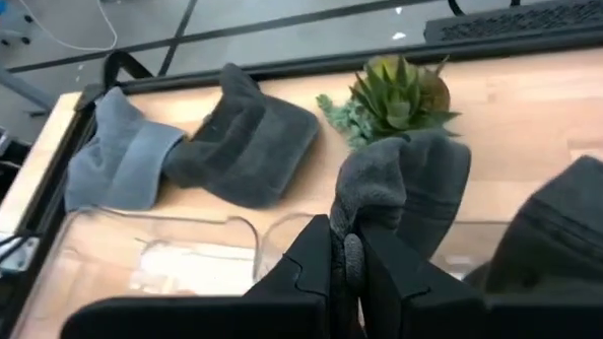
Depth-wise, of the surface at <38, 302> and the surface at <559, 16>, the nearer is the surface at <38, 302>.
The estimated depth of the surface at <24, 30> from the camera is 3.237 metres.
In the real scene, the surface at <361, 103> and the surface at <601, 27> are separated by 0.271 metres, point to point.
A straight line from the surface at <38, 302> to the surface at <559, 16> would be 1.086 metres long.
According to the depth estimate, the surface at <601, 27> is 0.337 metres from the camera.
